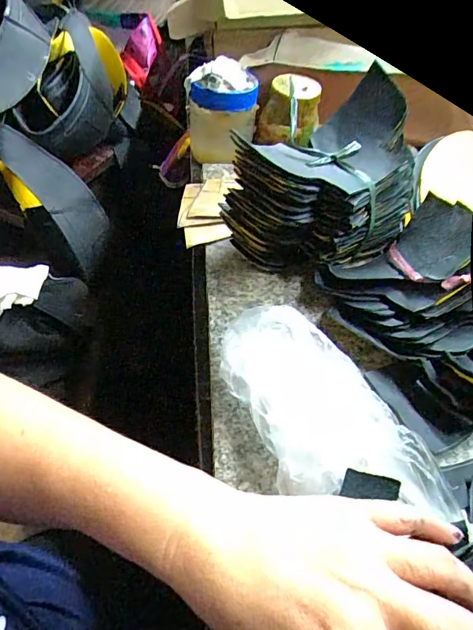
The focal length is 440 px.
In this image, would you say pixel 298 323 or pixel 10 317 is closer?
pixel 298 323

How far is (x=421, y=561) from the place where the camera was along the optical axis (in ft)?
0.660

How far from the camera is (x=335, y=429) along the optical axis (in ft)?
0.878

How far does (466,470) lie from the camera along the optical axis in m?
0.278

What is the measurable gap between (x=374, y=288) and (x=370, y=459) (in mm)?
143

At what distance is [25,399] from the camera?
10.89 inches

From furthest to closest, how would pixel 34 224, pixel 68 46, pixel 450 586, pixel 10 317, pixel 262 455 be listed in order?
pixel 68 46, pixel 34 224, pixel 10 317, pixel 262 455, pixel 450 586

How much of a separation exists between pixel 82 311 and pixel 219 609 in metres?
0.485

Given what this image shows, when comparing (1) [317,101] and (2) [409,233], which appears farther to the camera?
(1) [317,101]

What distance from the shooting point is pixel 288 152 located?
0.358 metres

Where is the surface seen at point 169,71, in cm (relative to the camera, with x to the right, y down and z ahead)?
(-13.3, -48.0, 86.0)

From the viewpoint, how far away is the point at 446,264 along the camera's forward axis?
0.330 metres

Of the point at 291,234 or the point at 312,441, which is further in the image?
the point at 291,234

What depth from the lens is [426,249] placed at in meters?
0.356

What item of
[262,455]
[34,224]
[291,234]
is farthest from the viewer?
[34,224]

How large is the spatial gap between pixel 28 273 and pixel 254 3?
555mm

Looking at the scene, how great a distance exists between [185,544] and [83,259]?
54.2 centimetres

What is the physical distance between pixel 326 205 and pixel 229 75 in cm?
24.8

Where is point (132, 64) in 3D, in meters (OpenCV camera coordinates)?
(-0.231, -0.554, 0.968)

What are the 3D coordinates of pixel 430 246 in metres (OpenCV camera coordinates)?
(0.158, -0.056, 0.355)

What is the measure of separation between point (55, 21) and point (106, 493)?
87.7cm

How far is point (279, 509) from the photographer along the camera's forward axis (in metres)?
0.226

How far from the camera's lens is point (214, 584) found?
0.194 m
